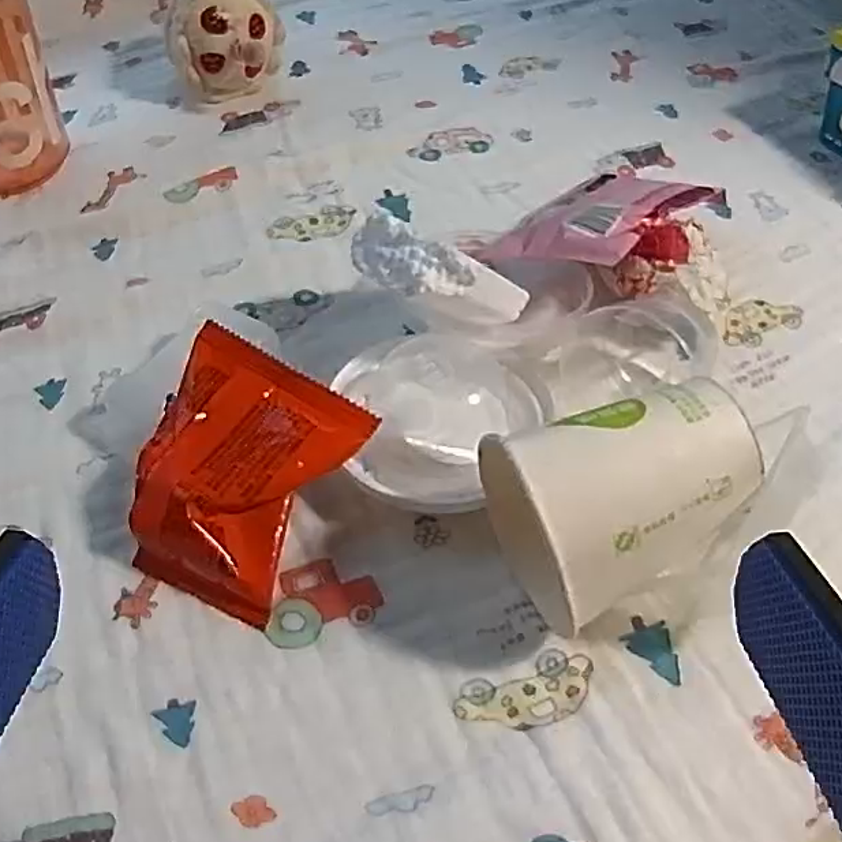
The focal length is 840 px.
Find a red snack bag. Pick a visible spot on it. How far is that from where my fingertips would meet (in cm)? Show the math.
Where the fingertips would meet: pixel (396, 522), depth: about 13.1 cm
Red snack bag: pixel (243, 434), depth: about 31.2 cm
Forward = object depth - fingertip depth = 31.2 - 13.1 = 18.1 cm
Right of the fingertips: about -5.8 cm
Down from the fingertips: about 1.5 cm
Total distance = sqrt(forward^2 + right^2 + down^2) = sqrt(18.1^2 + (-5.8)^2 + 1.5^2) = 19.1 cm
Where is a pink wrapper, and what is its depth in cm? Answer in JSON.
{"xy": [592, 225], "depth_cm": 37.8}
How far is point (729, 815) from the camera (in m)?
0.222
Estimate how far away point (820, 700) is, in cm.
8.3
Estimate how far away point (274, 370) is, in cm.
33.0
